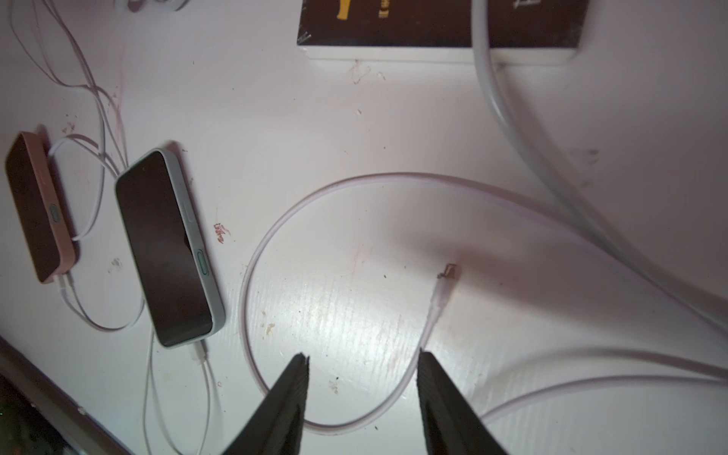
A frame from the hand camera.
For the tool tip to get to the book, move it 3 cm right, 11 cm up and 10 cm forward.
